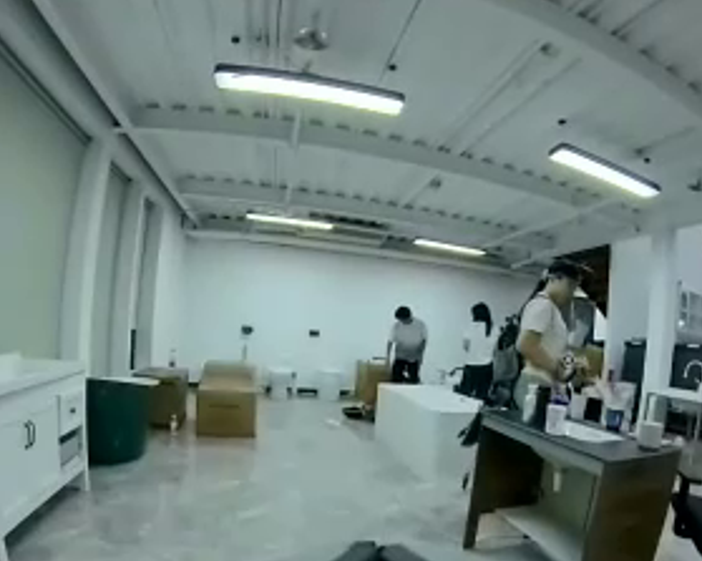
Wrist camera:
Depth estimate for the spot at (358, 305), please. Give it in metres.
=> 5.2m.
Going by depth from the camera, is the spot at (567, 431) the nearer one relative to the spot at (685, 69)?
=> Yes.
Find the distance between the spot at (167, 54) and the camera. Give it in metres.
=> 2.5m.
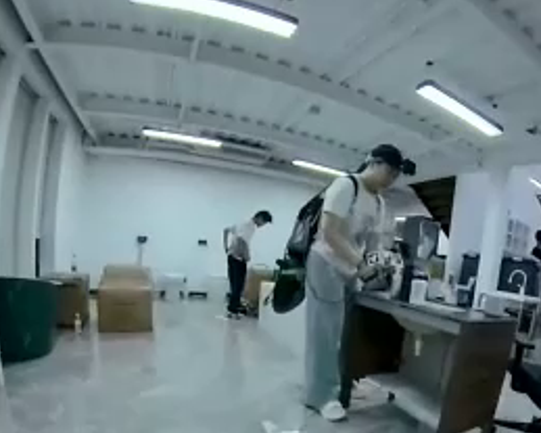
Depth estimate for the spot at (358, 53), please. Give it in metres.
=> 3.1m.
Going by depth from the camera, is the spot at (414, 72) the nearer one relative to the spot at (253, 385)?
=> No.
Find the distance between the spot at (425, 379) and the camera. Give it in metres.
=> 1.6m.
